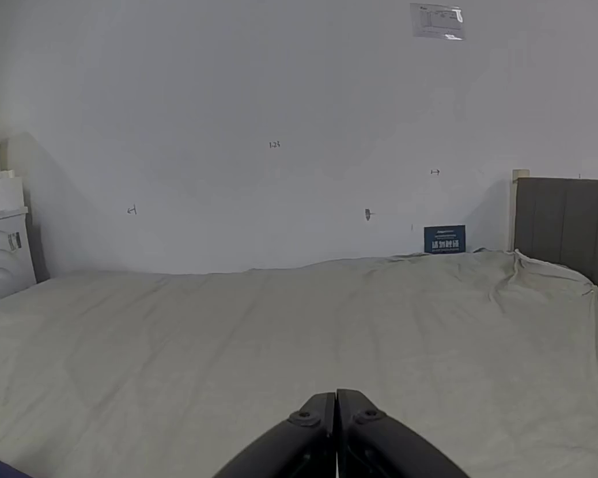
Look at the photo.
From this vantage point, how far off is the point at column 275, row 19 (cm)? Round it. Around 111 cm.
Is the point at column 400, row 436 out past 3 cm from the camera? Yes.
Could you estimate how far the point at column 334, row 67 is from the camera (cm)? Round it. Around 113 cm.
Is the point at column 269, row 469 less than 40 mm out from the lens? No.
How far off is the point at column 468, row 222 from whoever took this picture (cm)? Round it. Around 118 cm.
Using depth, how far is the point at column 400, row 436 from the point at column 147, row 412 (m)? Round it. Around 0.48 m.
